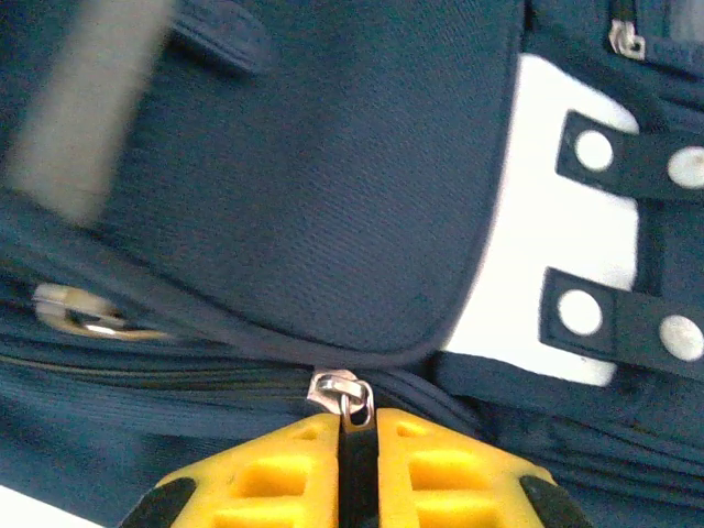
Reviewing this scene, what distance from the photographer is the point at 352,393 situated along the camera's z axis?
0.092 m

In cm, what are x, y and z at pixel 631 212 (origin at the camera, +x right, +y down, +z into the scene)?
(10.0, -2.0, 15.3)

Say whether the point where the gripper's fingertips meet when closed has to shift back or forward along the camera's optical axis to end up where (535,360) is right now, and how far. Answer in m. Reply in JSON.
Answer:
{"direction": "forward", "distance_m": 0.036}

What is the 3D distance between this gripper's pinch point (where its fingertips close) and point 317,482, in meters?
0.031

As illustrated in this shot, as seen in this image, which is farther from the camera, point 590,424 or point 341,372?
point 590,424

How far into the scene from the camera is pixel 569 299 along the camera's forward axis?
0.136 m

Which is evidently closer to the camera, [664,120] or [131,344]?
[131,344]

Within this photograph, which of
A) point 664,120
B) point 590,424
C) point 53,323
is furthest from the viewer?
point 664,120

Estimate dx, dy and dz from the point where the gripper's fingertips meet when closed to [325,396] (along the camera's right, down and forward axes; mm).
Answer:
(-6, -8, 0)

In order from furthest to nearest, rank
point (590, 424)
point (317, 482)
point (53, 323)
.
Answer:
point (590, 424) > point (53, 323) > point (317, 482)

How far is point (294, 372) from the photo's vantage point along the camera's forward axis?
0.095 metres

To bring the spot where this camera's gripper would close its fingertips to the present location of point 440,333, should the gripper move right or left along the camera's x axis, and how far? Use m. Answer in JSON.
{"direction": "right", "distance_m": 0.024}

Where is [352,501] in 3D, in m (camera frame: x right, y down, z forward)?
(0.000, 0.042, 0.078)

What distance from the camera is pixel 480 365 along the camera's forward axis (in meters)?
0.126

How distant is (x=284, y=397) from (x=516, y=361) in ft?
0.234

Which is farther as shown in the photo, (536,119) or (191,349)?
(536,119)

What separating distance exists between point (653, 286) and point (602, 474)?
0.210ft

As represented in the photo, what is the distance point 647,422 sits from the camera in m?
0.135

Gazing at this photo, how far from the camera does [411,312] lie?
11.3 cm

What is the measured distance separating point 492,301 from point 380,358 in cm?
4.7

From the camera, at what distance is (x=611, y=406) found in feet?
0.429

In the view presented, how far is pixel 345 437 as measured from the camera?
0.084 metres

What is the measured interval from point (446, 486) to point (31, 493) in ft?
0.321

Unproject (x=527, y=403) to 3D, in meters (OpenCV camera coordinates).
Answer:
(0.051, 0.039, 0.125)

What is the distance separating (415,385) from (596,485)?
0.226 ft

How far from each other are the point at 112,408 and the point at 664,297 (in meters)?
0.166

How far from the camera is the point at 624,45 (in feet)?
0.534
